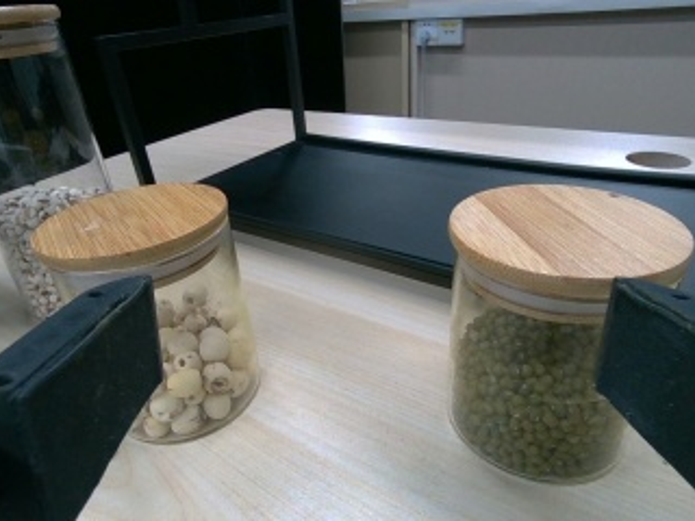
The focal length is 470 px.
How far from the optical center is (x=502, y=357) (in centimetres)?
15.8

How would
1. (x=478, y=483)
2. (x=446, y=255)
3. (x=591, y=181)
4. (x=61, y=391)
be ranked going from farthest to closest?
(x=591, y=181), (x=446, y=255), (x=478, y=483), (x=61, y=391)

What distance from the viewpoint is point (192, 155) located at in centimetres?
56.4

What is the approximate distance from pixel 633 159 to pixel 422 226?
0.267 metres

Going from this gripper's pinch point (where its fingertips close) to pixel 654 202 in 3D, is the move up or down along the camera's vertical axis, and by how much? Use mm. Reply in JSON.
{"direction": "up", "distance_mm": 51}

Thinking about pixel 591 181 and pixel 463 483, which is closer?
pixel 463 483

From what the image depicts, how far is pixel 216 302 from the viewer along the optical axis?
18.5 centimetres

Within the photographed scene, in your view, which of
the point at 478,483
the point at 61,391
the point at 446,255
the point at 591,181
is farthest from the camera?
the point at 591,181

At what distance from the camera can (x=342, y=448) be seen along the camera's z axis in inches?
7.43

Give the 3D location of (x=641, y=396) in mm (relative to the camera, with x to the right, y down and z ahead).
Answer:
(51, 24, 83)

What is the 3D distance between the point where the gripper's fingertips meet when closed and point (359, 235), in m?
0.222

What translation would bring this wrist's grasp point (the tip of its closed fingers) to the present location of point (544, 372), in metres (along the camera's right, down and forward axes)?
(0.058, 0.030, 0.041)

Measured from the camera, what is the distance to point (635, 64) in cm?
162.2

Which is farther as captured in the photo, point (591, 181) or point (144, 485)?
point (591, 181)

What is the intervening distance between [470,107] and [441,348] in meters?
2.018

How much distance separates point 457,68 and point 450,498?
6.972ft

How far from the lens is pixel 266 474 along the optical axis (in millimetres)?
180

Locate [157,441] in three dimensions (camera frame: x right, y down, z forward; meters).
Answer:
(-0.079, 0.076, 0.194)

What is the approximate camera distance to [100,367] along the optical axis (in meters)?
0.071

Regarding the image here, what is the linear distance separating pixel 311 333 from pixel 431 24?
2105 millimetres

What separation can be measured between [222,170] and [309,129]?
0.593ft

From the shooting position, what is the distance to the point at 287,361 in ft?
0.769

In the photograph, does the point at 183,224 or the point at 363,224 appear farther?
the point at 363,224

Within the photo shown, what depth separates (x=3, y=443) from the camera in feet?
0.183

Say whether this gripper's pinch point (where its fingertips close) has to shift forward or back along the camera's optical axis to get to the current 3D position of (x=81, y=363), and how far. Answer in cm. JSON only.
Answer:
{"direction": "back", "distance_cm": 4.7}

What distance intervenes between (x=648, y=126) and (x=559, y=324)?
1883 mm

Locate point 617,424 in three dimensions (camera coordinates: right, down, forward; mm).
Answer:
(94, 57, 166)
